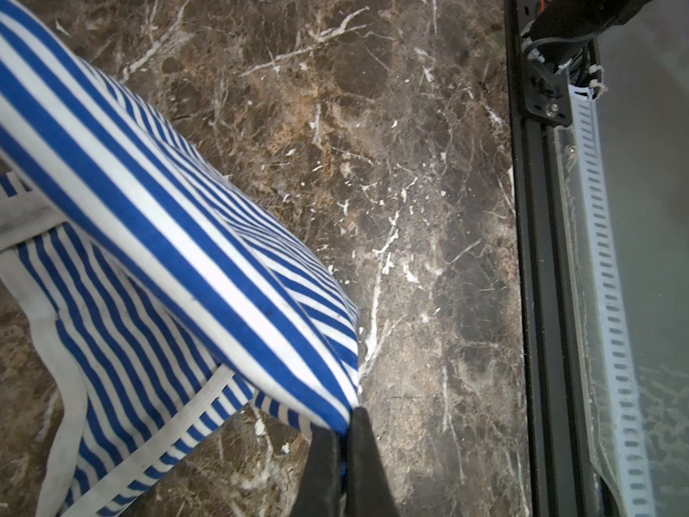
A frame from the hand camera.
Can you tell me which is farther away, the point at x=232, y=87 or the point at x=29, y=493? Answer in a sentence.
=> Comparing the point at x=29, y=493 and the point at x=232, y=87, the more distant object is the point at x=232, y=87.
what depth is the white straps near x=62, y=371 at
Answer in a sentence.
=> The camera sees the white straps near x=62, y=371 at a depth of 180 mm.
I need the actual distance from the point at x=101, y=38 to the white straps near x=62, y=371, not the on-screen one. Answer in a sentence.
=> The actual distance between the point at x=101, y=38 and the white straps near x=62, y=371 is close to 248 mm.
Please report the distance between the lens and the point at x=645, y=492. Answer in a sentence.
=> The camera's distance to the point at x=645, y=492 comes out to 266 mm.
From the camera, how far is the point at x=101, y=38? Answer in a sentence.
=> In camera coordinates, the point at x=101, y=38 has a depth of 240 mm.
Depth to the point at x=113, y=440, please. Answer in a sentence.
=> Relative to the camera, the point at x=113, y=440 sits at a depth of 174 mm.
